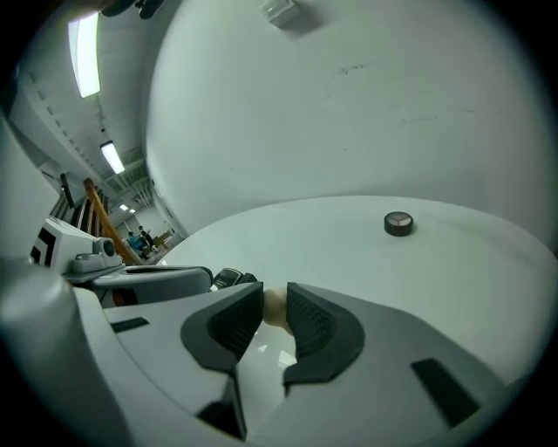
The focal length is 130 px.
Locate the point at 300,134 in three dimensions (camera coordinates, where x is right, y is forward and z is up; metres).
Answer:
(0.070, 0.350, 0.254)

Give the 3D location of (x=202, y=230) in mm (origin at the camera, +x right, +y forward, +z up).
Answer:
(-412, 673, -59)

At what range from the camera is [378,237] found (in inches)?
7.42

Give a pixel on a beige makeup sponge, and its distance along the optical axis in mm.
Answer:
(275,310), 97 mm

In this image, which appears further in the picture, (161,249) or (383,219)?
(161,249)

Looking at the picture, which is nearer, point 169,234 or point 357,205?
point 357,205

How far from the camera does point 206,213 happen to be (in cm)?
112.8

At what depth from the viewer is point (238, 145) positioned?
19.75 inches

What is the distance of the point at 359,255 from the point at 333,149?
0.289 meters

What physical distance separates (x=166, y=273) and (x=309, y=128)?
0.429 meters

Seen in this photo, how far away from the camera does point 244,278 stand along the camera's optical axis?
0.203 metres

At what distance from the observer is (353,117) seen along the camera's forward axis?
0.249 meters

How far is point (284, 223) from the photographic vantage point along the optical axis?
37.0cm

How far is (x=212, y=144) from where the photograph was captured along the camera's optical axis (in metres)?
0.588

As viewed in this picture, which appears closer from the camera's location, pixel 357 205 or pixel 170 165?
pixel 357 205

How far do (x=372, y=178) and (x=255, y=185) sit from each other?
453mm

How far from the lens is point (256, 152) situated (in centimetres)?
47.3

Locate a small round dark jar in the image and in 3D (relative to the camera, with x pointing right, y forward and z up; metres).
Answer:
(398, 223), at (0.197, 0.168, -0.007)

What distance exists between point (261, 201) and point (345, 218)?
410 mm
